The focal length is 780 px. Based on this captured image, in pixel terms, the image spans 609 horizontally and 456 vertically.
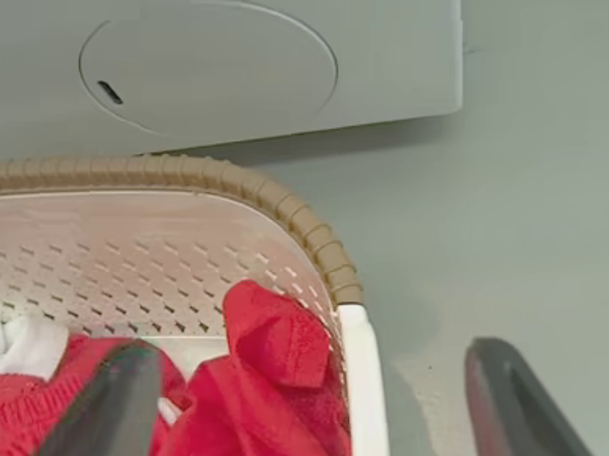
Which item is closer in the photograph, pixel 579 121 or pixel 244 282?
pixel 244 282

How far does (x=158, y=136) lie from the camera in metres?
0.39

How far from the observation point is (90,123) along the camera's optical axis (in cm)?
38.4

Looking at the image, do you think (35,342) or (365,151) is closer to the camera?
(35,342)

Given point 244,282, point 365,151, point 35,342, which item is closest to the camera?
point 244,282

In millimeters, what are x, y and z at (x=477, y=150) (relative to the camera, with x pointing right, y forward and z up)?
(87, 394, 38)

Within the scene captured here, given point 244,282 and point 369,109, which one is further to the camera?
point 369,109

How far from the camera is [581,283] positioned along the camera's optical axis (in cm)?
35.3

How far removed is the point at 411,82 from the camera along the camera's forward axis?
35.6 cm

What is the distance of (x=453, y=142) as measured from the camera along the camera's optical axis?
1.310ft

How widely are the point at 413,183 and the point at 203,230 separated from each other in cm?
14.8

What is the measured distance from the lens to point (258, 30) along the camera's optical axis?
32.7cm

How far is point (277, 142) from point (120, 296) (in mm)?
133

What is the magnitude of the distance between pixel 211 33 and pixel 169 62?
0.03 meters

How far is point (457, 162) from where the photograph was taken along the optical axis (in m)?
0.39

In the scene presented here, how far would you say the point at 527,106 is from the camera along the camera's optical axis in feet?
1.31

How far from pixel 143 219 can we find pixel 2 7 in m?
0.10

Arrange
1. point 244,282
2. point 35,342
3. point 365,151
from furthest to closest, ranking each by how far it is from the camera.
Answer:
1. point 365,151
2. point 35,342
3. point 244,282

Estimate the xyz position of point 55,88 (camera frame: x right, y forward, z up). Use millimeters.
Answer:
(-108, 359, 60)

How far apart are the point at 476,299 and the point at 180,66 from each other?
167 mm

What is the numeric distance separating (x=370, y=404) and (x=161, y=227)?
121 millimetres

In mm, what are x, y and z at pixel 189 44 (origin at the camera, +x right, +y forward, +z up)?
(-46, 334, 74)

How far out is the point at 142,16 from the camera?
12.51 inches
